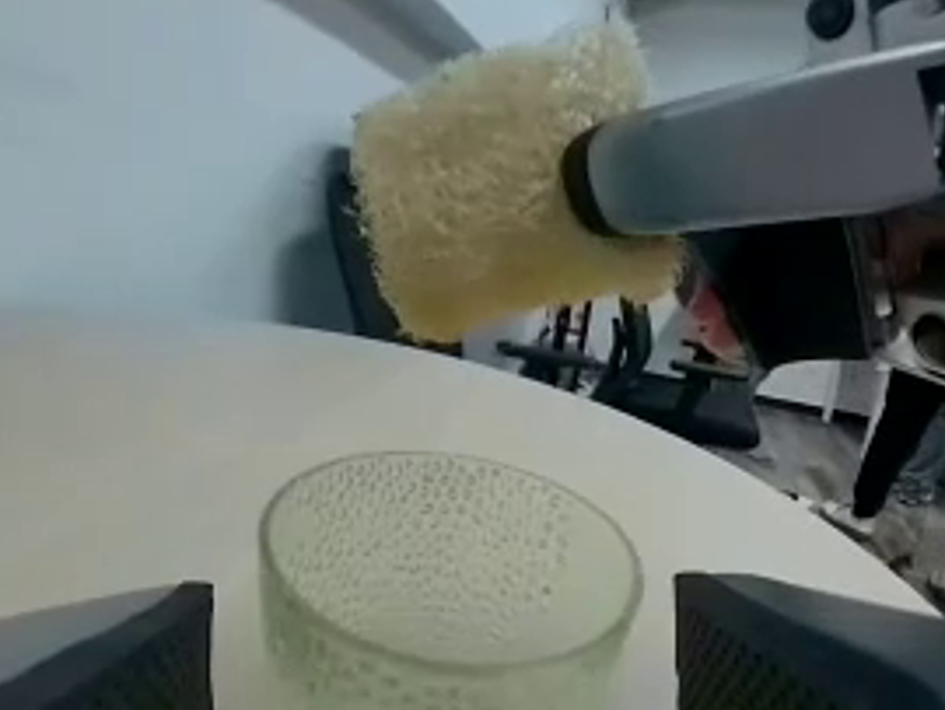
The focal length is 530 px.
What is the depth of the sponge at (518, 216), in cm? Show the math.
Physical span ≈ 6.0 cm
Endpoints: (484, 55), (537, 305)
Span in pixels = √((537 - 484)² + (305 - 55)²) = 256 px
Depth = focal length × physical span / span in pixels = 530 × 6.0 / 256 = 12.4 cm
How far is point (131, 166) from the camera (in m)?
0.692
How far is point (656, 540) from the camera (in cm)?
28.8
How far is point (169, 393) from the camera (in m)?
0.396
